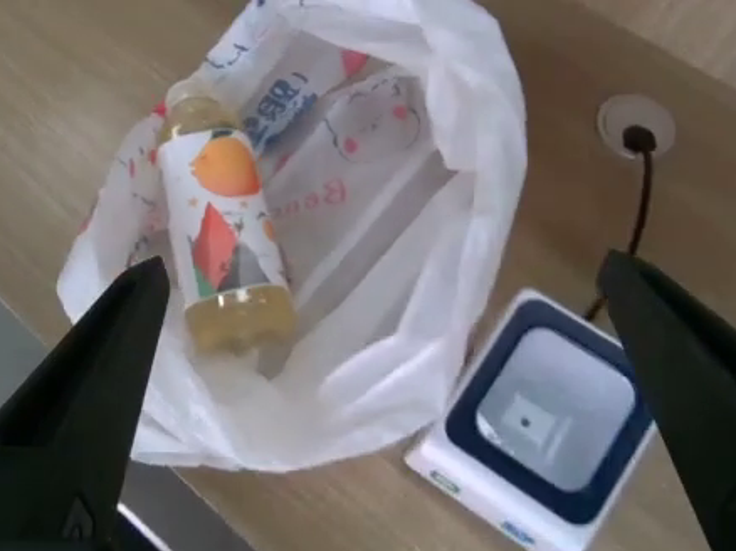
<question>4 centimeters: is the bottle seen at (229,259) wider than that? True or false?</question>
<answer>True.</answer>
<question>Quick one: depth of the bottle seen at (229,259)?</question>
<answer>The depth is 30.4 centimeters.</answer>
